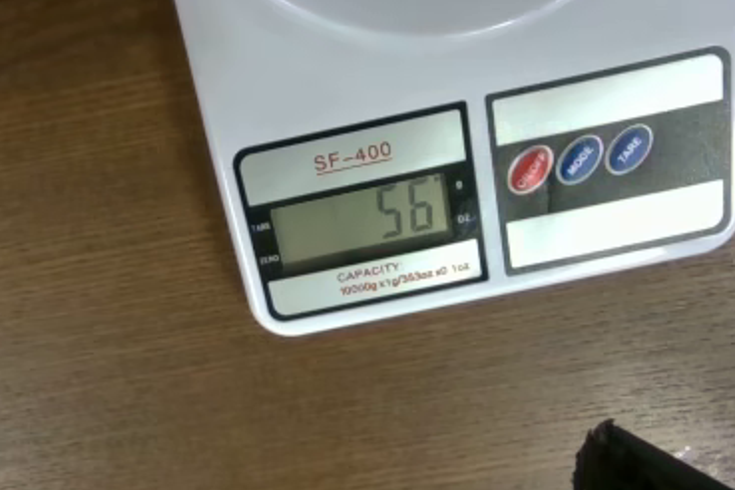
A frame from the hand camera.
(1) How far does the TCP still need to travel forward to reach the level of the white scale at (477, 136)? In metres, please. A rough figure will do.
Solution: Looks like 0.11 metres.
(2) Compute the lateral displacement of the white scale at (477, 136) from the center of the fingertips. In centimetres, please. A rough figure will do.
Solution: Estimate: 6 centimetres right.
